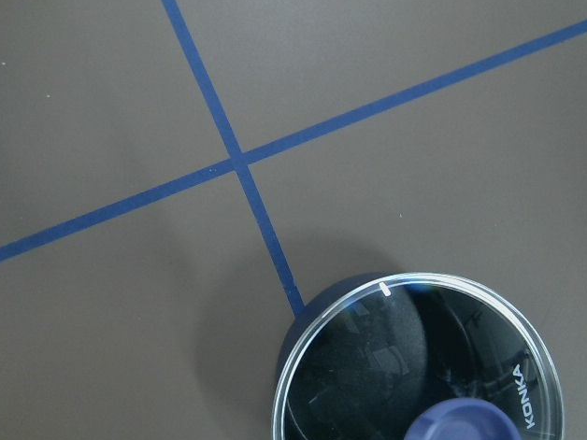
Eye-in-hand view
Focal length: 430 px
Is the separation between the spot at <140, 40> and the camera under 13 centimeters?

no

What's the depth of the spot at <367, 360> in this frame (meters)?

0.332 meters

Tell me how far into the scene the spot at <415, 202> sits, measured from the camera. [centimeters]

34.8 centimeters

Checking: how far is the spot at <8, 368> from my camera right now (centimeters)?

31.1 centimeters

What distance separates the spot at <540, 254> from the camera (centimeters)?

35.7 centimeters

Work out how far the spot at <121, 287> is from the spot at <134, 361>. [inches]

2.2 inches

